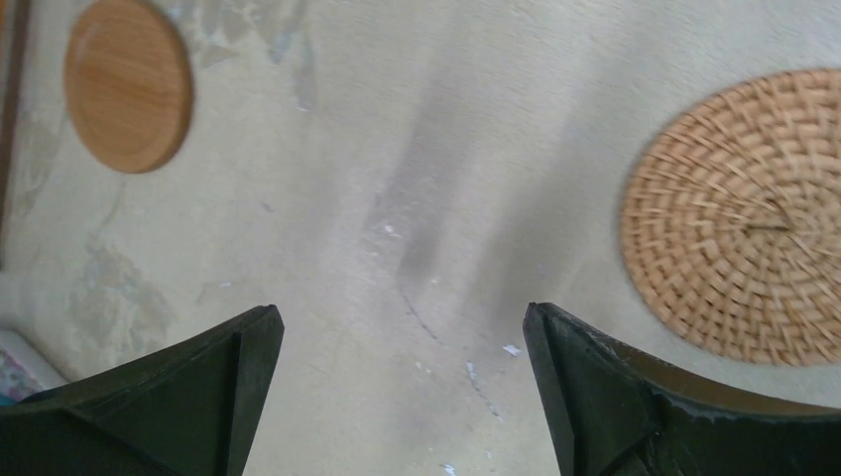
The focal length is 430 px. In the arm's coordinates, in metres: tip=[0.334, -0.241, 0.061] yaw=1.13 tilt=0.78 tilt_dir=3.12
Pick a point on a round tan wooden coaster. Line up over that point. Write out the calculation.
Round tan wooden coaster: pixel (731, 233)
Where the gripper would land: (445, 287)
Offset right in the picture: about 0.104 m
Offset up in the picture: about 0.029 m
Picture right, in the arm's axes = (cos(yaw), sin(yaw)) = (cos(1.13), sin(1.13)) = (0.427, 0.904)
Picture up, in the arm's axes = (-sin(yaw), cos(yaw)) = (-0.904, 0.427)
Move = offset right * picture right + offset up * picture up = 0.104 * (0.427, 0.904) + 0.029 * (-0.904, 0.427) = (0.018, 0.106) m
Target = tip + move = (0.334, -0.241) + (0.018, 0.106) = (0.352, -0.135) m
Length of the move = sqrt(0.018^2 + 0.106^2) = 0.108 m
Already lined up (within 0.02 m)? 0.108 >= 0.02, so no
